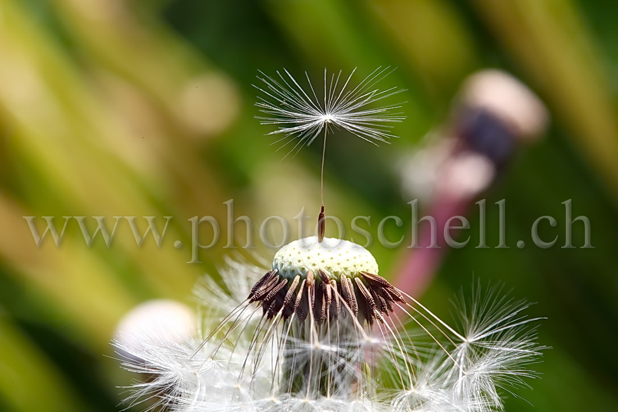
1. From this photo, how wide is the floating dandelion seed at (326, 112)? In cm, please.
1.4
2. How far is the brown seed cluster at (325, 296) from me, looking through this camera? In cm, please.
8.3
3. Range to the dark brown seed at (366, 301)? In cm, please.
8.5
4. In the real world, how long is the brown seed cluster at (325, 296)? In cm, please.
1.3
